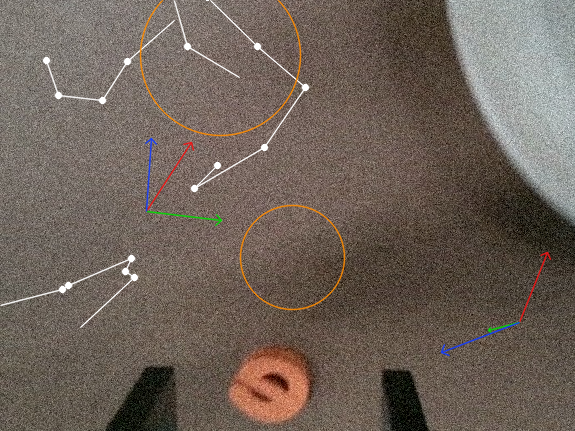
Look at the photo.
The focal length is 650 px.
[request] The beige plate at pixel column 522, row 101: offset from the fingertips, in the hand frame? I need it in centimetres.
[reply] 6.6 cm right, 7.6 cm up, 2.3 cm forward
